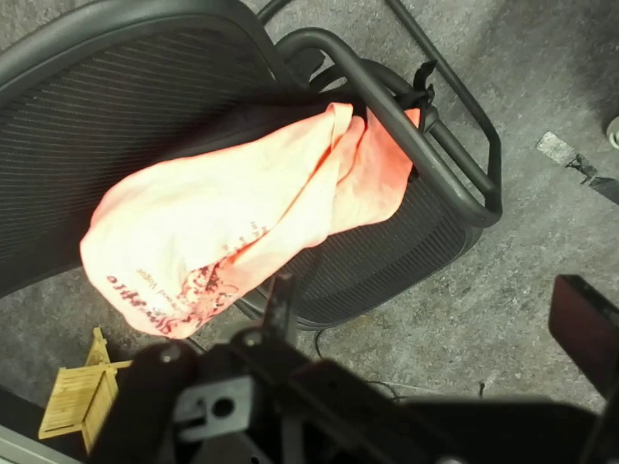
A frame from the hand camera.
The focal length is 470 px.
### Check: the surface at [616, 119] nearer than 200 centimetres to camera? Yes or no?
Yes.

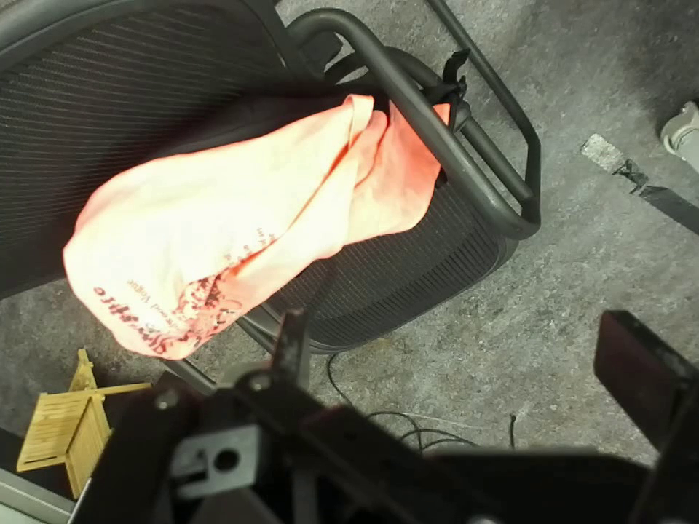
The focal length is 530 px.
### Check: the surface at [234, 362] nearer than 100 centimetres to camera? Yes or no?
No.

